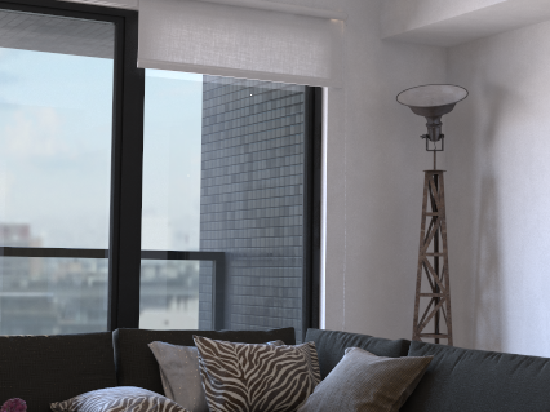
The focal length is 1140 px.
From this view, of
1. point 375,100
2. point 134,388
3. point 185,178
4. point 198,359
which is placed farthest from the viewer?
point 375,100

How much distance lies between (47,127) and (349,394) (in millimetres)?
1815

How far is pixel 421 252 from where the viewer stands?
17.4 ft

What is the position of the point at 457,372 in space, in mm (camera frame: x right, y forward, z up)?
(588, 3692, -536)

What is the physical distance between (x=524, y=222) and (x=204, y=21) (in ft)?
5.54

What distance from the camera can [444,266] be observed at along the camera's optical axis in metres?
5.26

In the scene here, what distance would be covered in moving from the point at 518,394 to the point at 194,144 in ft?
7.20

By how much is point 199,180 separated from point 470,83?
1.43m

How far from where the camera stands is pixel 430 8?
5.16 meters

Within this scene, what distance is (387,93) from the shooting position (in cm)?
552

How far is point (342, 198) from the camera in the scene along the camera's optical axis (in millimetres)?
5377

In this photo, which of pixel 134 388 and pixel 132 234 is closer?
pixel 134 388

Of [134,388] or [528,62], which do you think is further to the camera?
[528,62]

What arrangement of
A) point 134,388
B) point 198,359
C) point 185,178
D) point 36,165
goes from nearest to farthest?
point 134,388 → point 198,359 → point 36,165 → point 185,178

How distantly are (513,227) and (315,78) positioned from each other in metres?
1.14

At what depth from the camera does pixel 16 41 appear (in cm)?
475

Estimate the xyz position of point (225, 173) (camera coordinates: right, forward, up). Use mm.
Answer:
(-225, 5184, 147)

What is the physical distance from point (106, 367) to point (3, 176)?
97 centimetres

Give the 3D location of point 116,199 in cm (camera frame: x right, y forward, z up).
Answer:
(-68, 491, 3)

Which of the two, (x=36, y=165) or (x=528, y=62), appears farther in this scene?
(x=528, y=62)

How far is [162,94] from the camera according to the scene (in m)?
5.05

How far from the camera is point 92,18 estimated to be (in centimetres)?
489

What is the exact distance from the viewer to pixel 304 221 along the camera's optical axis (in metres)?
5.36
